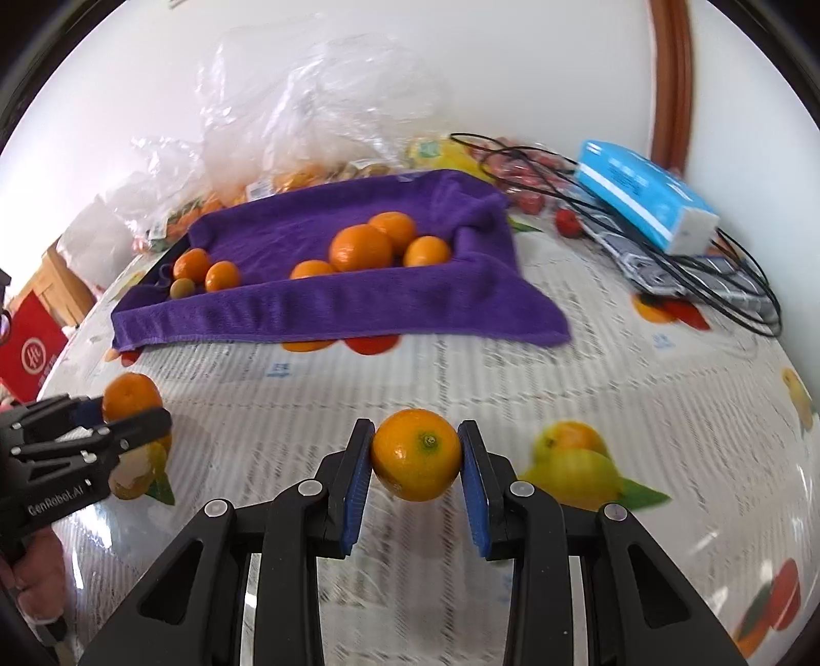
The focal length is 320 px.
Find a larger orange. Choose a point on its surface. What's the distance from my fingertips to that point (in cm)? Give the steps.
Where the fingertips would meet: at (418, 436), depth: about 12.9 cm
Larger orange: at (416, 449), depth: about 9.5 cm
Forward = object depth - fingertip depth = 9.5 - 12.9 = -3.4 cm
Right of the fingertips: about -0.1 cm
Down from the fingertips: about -0.5 cm
Straight-line distance = sqrt(forward^2 + right^2 + down^2) = sqrt((-3.4)^2 + (-0.1)^2 + (-0.5)^2) = 3.4 cm
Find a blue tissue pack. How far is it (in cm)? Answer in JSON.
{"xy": [644, 192], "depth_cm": 20.9}
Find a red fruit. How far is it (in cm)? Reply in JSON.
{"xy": [568, 225], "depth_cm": 25.4}
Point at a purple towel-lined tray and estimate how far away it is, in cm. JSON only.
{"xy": [474, 294], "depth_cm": 17.1}
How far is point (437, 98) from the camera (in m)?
0.247
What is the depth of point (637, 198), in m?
0.220
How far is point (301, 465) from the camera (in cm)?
13.6
